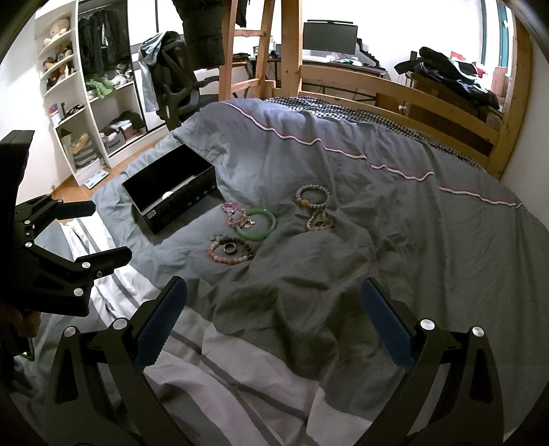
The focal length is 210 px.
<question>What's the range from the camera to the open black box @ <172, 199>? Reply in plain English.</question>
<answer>Looks like 35.9 cm.</answer>
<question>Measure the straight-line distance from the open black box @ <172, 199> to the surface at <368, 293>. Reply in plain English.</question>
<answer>Approximately 36.1 cm.</answer>
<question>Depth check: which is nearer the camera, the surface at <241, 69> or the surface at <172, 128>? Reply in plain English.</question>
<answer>That's the surface at <172, 128>.</answer>
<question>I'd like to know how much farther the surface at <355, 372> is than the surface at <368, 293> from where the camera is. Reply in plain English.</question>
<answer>6.9 cm more distance.</answer>
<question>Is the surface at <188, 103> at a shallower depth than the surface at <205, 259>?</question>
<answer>no</answer>
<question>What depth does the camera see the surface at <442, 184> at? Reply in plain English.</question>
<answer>Somewhere near 39.4 cm.</answer>
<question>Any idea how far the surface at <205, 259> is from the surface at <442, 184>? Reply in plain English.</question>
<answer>Around 54.9 cm, point to point.</answer>
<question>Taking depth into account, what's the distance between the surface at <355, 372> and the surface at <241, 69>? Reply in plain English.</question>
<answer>Approximately 268.7 cm.</answer>
